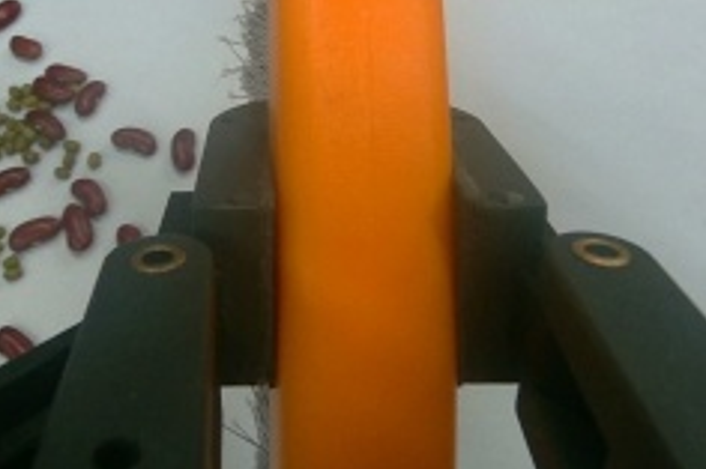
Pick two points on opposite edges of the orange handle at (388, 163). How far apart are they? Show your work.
True size ≈ 2.0 cm
Endpoints: (277, 164), (451, 163)
Apparent size = sqrt((451 - 277)^2 + (164 - 163)^2) = 174 px
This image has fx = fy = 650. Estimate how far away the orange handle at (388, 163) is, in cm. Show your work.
Distance = focal length * true size / apparent size = 650 * 2.0 / 174 = 7.5 cm
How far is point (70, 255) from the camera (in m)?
0.206
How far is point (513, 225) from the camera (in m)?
0.072
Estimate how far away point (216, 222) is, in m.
0.072
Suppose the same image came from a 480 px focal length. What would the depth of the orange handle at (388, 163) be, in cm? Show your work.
Distance = focal length * true size / apparent size = 480 * 2.0 / 174 = 5.5 cm
